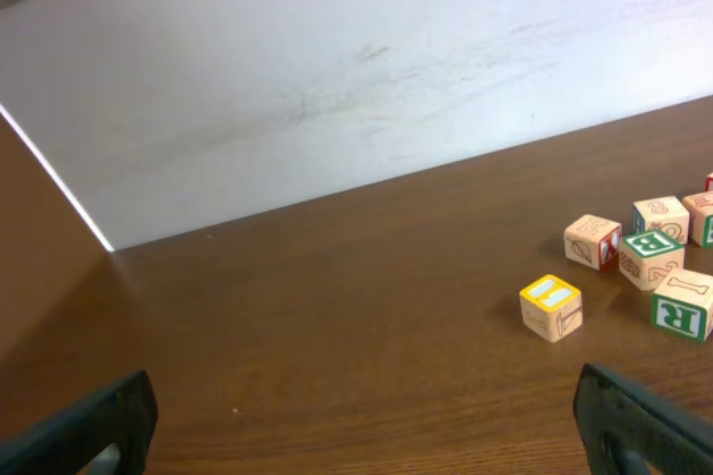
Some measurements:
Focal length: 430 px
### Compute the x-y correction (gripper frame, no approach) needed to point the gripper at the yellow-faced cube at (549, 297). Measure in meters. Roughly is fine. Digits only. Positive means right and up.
(+0.13, -0.09)

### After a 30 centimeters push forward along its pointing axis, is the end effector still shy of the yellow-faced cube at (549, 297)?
No.

